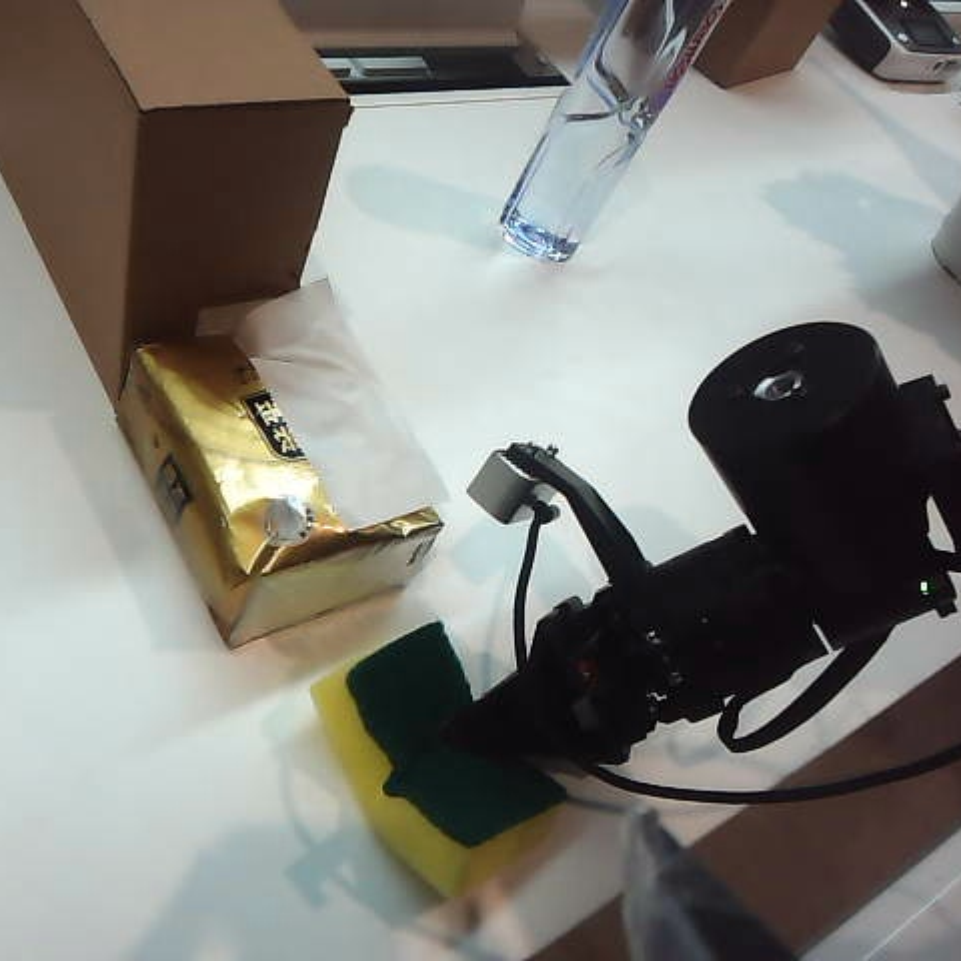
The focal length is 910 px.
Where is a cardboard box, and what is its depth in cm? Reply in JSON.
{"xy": [763, 39], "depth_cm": 91.3}
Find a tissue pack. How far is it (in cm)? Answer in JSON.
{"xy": [273, 555], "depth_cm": 37.1}
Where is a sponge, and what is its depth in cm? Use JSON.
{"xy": [455, 811], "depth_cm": 36.6}
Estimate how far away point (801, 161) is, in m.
0.884
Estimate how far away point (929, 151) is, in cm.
100.1
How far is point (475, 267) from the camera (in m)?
0.628
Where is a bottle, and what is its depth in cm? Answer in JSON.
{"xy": [647, 41], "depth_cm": 53.5}
